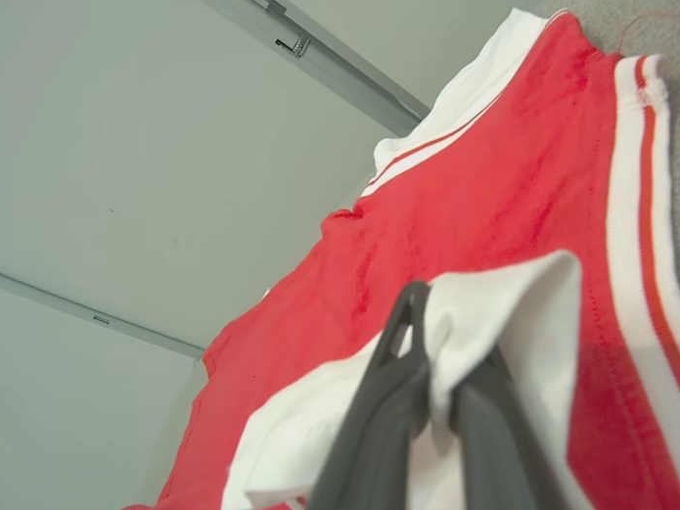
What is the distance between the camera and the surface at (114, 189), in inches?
34.2in
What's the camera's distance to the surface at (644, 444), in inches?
3.6in
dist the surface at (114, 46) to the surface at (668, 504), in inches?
28.9in
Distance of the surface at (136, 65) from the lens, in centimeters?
67.1cm
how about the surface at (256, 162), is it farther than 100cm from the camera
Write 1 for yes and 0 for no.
0
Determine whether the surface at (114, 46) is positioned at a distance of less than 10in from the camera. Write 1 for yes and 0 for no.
0
